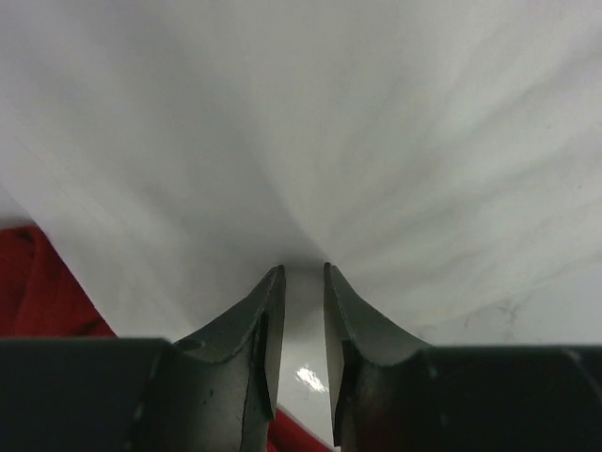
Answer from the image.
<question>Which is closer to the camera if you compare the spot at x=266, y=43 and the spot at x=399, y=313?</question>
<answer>the spot at x=266, y=43</answer>
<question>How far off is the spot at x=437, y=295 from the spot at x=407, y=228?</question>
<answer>42 millimetres</answer>
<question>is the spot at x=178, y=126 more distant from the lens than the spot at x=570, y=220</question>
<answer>no</answer>
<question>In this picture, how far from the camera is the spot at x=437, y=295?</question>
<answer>168 millimetres</answer>
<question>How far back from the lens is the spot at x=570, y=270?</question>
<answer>167 millimetres</answer>
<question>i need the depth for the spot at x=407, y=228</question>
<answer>148 millimetres</answer>
